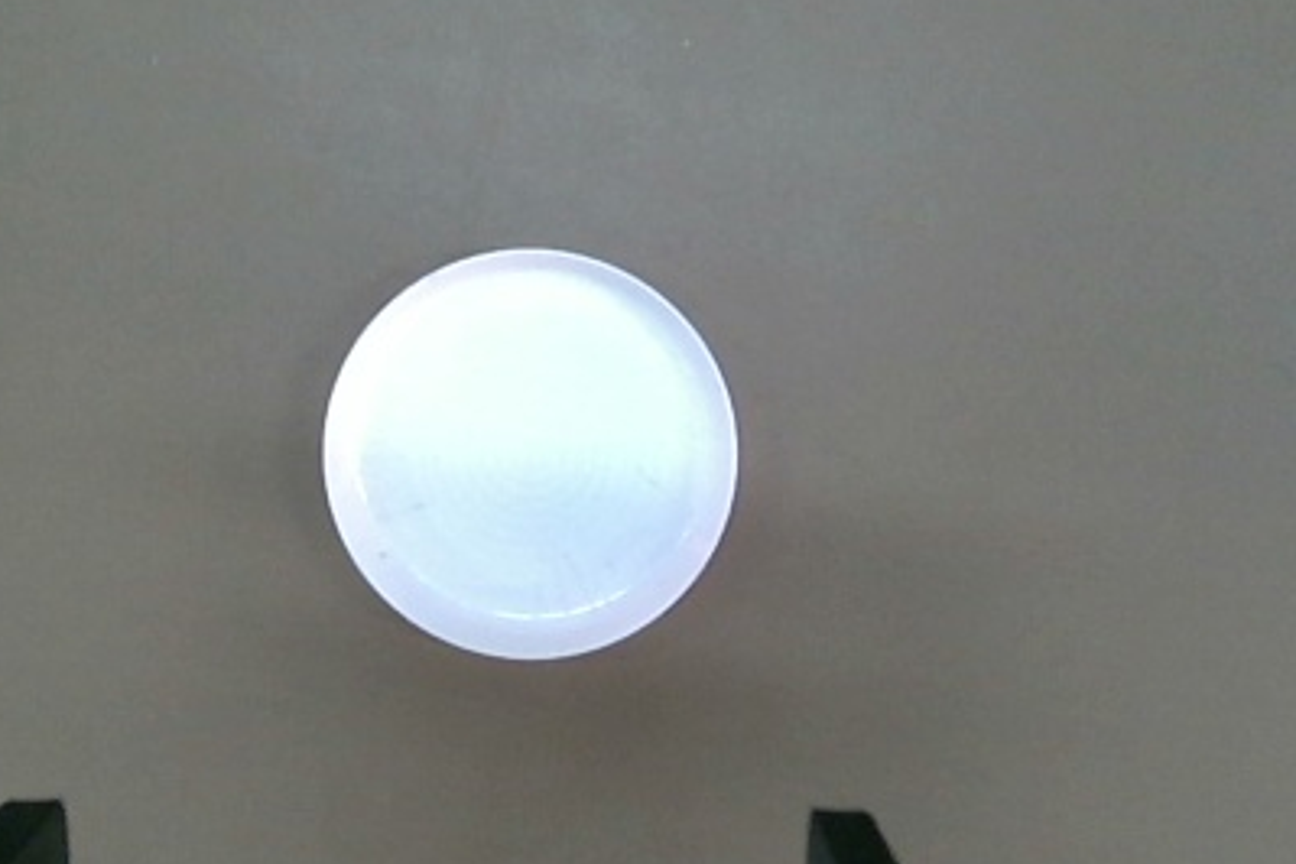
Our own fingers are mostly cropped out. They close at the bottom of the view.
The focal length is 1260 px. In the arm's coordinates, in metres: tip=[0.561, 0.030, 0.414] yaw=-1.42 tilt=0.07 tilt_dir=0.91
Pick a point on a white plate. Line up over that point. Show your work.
White plate: at (527, 440)
Spot straight below the gripper: (544, 454)
Offset right in the picture ~ -0.007 m
Offset up in the picture ~ 0.007 m
Picture right, in the arm's axes = (cos(yaw), sin(yaw)) = (cos(-1.42), sin(-1.42)) = (0.150, -0.989)
Picture up, in the arm's axes = (-sin(yaw), cos(yaw)) = (0.989, 0.150)
Move = offset right * picture right + offset up * picture up = -0.007 * (0.150, -0.989) + 0.007 * (0.989, 0.150) = (0.006, 0.008) m
Goal = tip + move = (0.561, 0.030) + (0.006, 0.008) = (0.567, 0.038) m
Distance to move = sqrt(0.006**2 + 0.008**2) = 0.010 m
Lined up before the move (within 0.02 m)? 0.010 < 0.02, so yes
